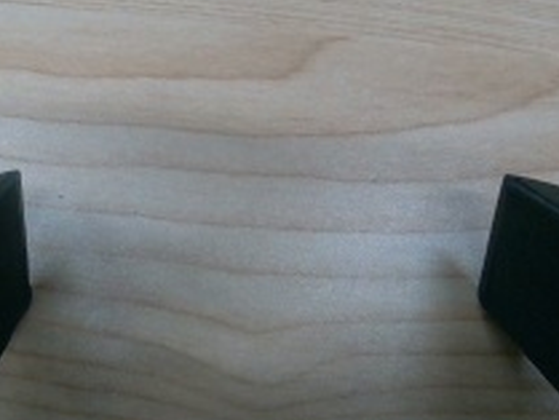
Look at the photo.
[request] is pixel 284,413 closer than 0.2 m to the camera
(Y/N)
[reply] Y
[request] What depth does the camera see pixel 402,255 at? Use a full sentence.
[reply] The estimated depth of pixel 402,255 from the camera is 11.1 cm.
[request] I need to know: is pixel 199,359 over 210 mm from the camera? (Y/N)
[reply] N
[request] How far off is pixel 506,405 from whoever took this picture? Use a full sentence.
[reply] Relative to the camera, pixel 506,405 sits at a depth of 10.3 cm.
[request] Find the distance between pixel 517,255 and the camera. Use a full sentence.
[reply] Pixel 517,255 appears at a camera distance of 8.9 cm.
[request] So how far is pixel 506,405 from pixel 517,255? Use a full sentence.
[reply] Taking depth into account, pixel 506,405 and pixel 517,255 are 2.9 cm apart.
